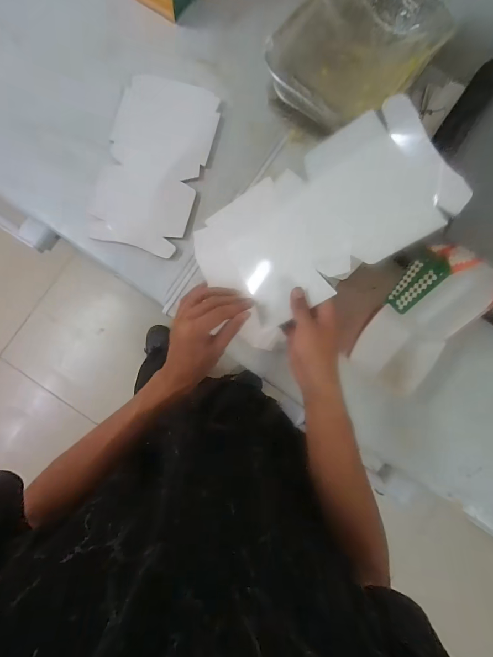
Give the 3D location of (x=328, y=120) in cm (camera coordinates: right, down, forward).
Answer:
(12.3, -31.1, 52.0)

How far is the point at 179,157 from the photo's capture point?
0.633 meters

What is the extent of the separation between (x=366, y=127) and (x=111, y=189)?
0.450 m

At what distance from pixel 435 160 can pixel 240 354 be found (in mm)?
400

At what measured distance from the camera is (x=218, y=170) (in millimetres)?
635

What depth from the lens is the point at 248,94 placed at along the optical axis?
0.630 metres

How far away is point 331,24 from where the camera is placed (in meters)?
0.571

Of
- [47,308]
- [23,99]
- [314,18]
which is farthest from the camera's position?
[47,308]

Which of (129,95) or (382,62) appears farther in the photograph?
(129,95)

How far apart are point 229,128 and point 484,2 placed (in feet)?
3.678

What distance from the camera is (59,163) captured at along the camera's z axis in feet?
2.101

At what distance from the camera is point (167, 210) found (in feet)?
2.051

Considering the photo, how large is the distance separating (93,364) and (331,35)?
1422 mm

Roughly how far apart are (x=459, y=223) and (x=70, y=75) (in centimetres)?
76.7

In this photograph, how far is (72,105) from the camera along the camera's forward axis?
2.100ft

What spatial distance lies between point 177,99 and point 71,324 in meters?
1.145

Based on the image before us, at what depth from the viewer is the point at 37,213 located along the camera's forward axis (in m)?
0.636

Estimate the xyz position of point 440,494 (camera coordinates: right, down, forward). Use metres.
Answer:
(0.337, 0.290, 0.605)

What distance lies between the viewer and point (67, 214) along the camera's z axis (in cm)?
63.8

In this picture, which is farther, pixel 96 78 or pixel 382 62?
pixel 96 78

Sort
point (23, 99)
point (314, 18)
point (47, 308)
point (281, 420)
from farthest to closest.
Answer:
point (47, 308), point (23, 99), point (314, 18), point (281, 420)

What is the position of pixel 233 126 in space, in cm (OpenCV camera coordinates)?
(-2.4, -36.9, 63.5)
